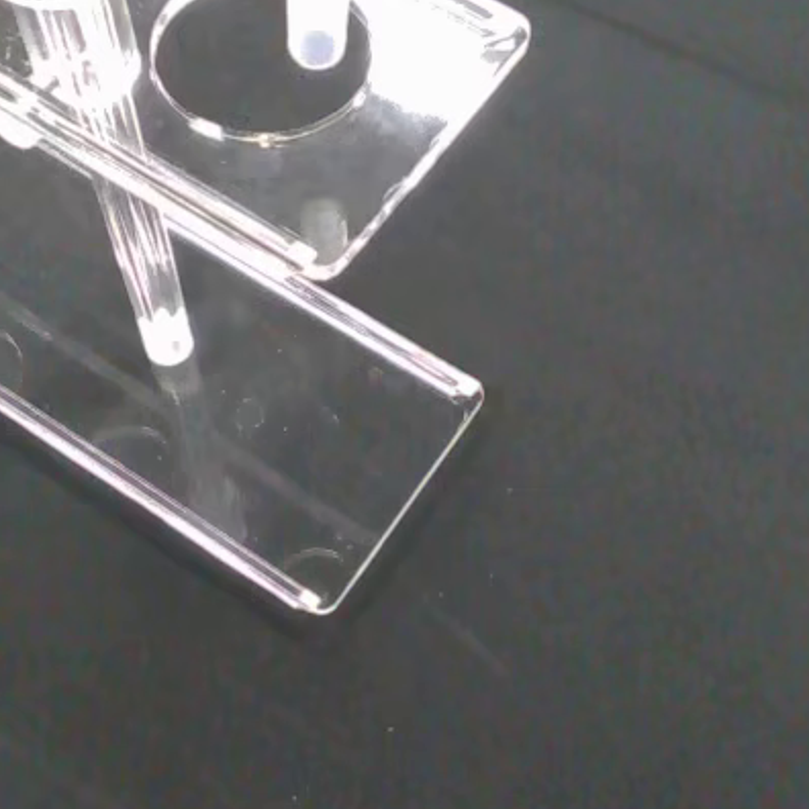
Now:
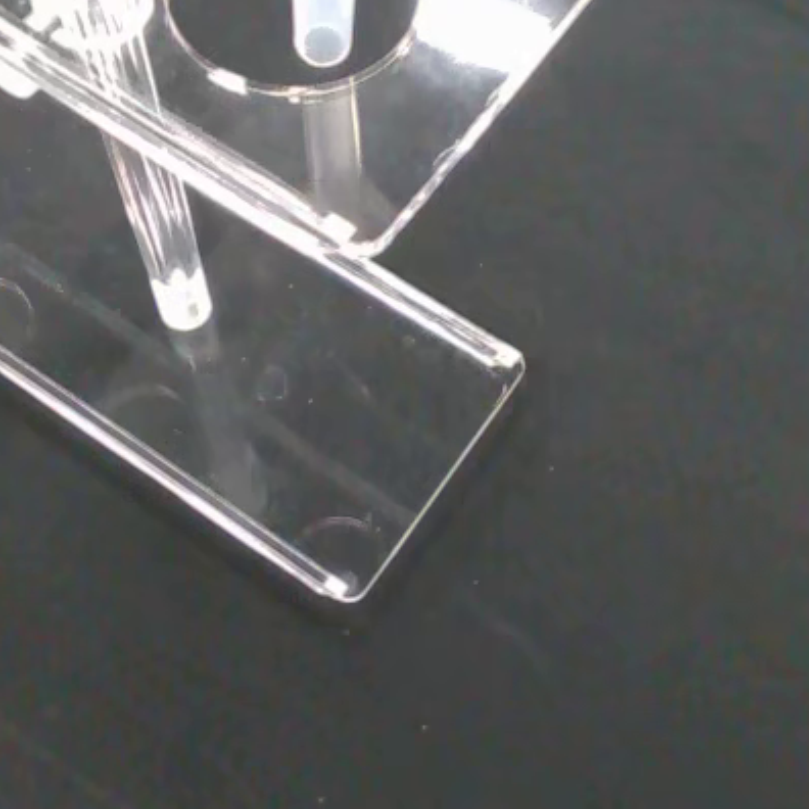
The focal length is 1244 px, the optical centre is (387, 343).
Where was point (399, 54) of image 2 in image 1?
[354, 105]
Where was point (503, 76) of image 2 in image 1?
[444, 123]
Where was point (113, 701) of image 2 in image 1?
[101, 711]
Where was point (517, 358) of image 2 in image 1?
[477, 387]
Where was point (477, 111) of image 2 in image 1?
[421, 152]
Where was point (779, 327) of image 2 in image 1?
[718, 357]
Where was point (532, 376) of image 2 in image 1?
[491, 405]
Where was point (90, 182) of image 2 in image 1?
[79, 231]
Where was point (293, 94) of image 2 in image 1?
[263, 140]
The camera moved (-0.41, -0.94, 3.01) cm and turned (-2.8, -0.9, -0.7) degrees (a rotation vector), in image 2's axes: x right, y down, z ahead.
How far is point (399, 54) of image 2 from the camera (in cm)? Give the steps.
In image 1: (354, 105)
Lens distortion: small
Without the rotation = (354, 105) rotated by (2.8, 0.9, 0.7) degrees = (377, 41)
Disparity in x = 377 − 399 = -22 px
Pixels from centre = 377 − 387 = -10 px
Depth = (focal length × move right − pixels from centre × move ahead) ÷ disparity = (1244 × (-0.41) − (-10) × 3.01) ÷ (-22) = (-510.04 − (-30.1)) ÷ (-22) = -479.94 ÷ (-22) = 21.8 cm
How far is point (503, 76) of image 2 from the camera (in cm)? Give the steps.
In image 1: (444, 123)
Lens distortion: small
Without the rotation = (444, 123) rotated by (2.8, 0.9, 0.7) degrees = (467, 60)
Disparity in x = 467 − 503 = -36 px
Pixels from centre = 467 − 387 = 80 px
Depth = (focal length × move right − pixels from centre × move ahead) ÷ disparity = (1244 × (-0.41) − 80 × 3.01) ÷ (-36) = (-510.04 − 240.8) ÷ (-36) = -750.84 ÷ (-36) = 20.9 cm
